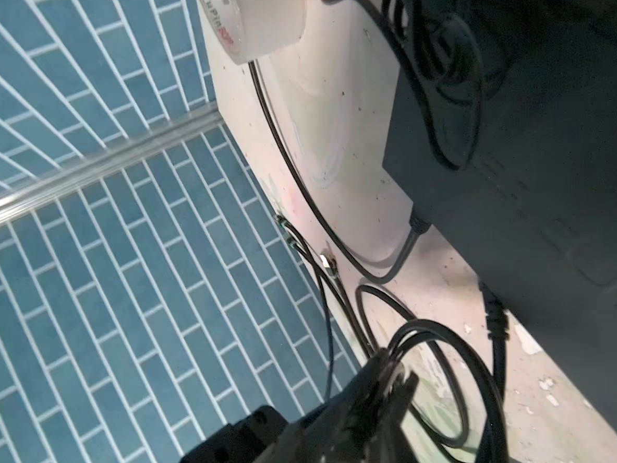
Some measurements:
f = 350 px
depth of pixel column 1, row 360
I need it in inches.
24.5in.
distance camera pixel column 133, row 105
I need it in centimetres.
64.0cm.
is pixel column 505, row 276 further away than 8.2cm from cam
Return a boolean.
True
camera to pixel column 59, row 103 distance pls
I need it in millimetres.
556mm.
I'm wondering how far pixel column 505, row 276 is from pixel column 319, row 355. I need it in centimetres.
59.1cm.
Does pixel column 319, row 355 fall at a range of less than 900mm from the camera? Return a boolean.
True
